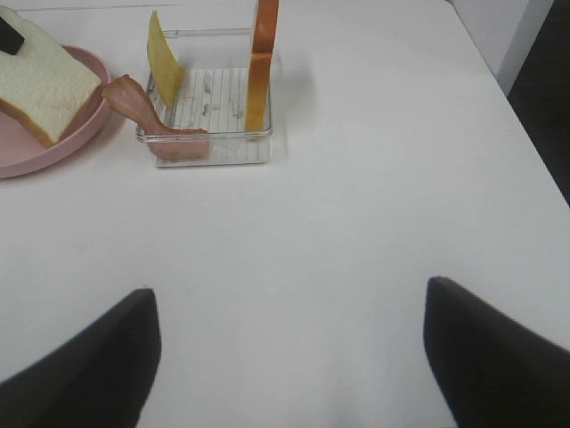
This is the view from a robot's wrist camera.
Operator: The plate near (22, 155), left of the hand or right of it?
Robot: Looks like left.
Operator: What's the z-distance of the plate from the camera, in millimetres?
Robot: It's roughly 467 mm from the lens.
